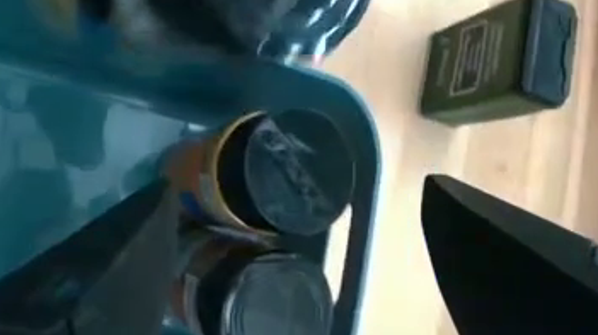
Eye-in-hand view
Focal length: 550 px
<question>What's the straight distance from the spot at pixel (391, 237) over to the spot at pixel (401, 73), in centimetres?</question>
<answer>10.1 cm</answer>
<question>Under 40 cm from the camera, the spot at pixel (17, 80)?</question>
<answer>yes</answer>
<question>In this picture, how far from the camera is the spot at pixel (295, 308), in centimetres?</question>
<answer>19.2 cm</answer>
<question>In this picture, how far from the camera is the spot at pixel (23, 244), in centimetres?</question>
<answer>24.8 cm</answer>
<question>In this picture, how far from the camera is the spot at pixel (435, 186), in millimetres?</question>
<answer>106 mm</answer>
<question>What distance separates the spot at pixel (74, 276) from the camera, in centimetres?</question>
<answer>6.7 cm</answer>
